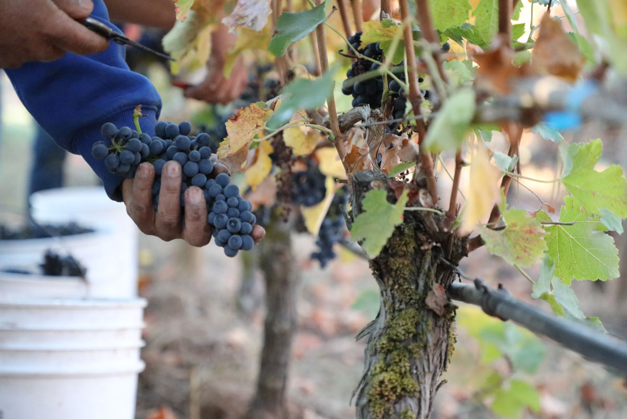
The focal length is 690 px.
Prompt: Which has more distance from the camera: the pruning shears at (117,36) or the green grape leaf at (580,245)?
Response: the pruning shears

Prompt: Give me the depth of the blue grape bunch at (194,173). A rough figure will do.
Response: 63 centimeters

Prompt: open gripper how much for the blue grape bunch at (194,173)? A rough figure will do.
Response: 8 centimeters

